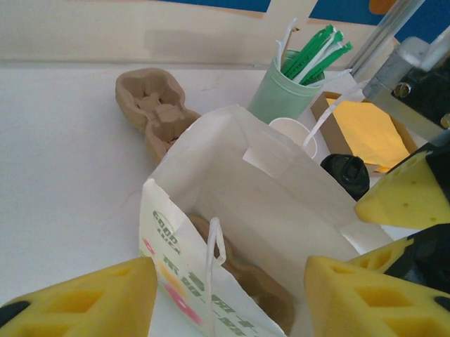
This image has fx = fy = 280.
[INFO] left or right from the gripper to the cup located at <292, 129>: right
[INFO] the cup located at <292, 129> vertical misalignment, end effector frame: down by 7.2 centimetres
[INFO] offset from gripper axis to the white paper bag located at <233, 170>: right by 0.6 centimetres / down by 6.2 centimetres
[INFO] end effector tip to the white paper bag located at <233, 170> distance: 21.4 centimetres
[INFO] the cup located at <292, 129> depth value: 46.7 centimetres
